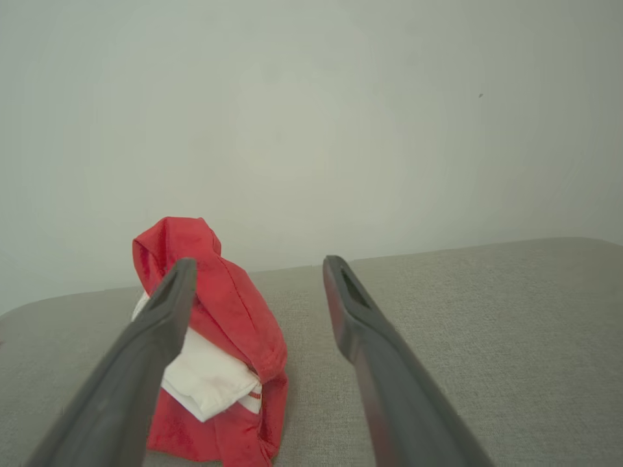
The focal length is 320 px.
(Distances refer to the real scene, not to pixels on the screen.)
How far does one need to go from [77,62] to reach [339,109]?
1.704 ft

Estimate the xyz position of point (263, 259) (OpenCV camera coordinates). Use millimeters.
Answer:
(-102, 55, 675)

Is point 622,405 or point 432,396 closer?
point 432,396

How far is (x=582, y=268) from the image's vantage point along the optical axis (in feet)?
1.277

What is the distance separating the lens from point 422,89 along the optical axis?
567mm

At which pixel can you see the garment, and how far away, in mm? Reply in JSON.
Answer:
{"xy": [218, 344], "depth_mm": 222}

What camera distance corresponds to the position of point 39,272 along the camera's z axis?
73.0 cm

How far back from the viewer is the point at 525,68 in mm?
549

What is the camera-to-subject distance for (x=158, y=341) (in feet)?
0.245

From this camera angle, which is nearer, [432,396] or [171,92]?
[432,396]

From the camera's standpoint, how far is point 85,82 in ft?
1.947

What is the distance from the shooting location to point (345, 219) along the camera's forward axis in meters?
0.639

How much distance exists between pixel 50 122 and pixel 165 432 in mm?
715

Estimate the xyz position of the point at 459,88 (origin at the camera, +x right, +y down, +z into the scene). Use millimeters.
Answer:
(240, -236, 564)

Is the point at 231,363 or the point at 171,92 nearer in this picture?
the point at 231,363

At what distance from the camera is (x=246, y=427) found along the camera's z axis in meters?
0.202

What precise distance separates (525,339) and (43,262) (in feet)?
3.170
